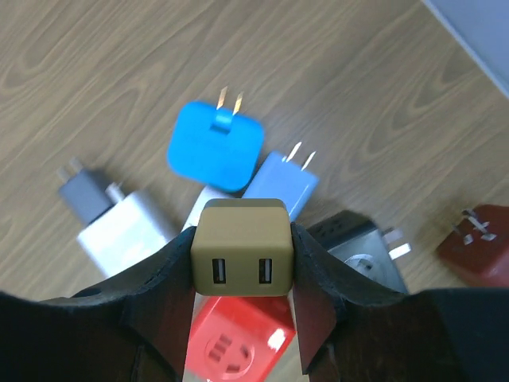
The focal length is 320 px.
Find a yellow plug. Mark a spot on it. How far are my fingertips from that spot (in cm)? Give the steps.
Where the fingertips would meet: at (245, 234), depth: about 14.9 cm
Yellow plug: at (242, 247), depth: about 11.9 cm
Ahead = object depth - fingertip depth = 11.9 - 14.9 = -3.0 cm
Right of the fingertips: about 0.0 cm
Down from the fingertips: about 0.1 cm
Total distance = sqrt(ahead^2 + right^2 + down^2) = sqrt((-3.0)^2 + 0.0^2 + 0.1^2) = 3.0 cm
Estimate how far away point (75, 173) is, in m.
0.248
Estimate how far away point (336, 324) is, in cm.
6.2
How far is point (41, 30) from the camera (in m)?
0.243
